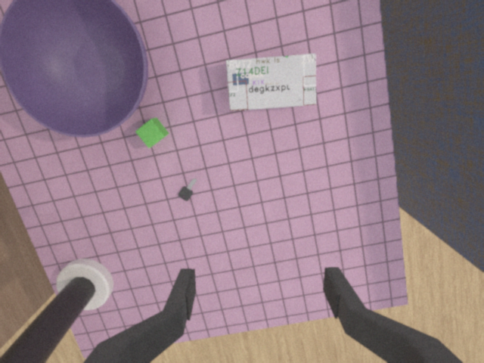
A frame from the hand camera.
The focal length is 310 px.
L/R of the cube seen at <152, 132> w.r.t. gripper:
left
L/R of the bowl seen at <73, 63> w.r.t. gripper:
left
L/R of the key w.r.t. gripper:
left
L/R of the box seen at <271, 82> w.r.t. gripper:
right
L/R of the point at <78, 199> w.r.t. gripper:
left
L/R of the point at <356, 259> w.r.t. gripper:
right
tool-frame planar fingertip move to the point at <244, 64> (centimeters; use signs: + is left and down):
(0, -12)
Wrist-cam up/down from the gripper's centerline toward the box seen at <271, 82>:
up
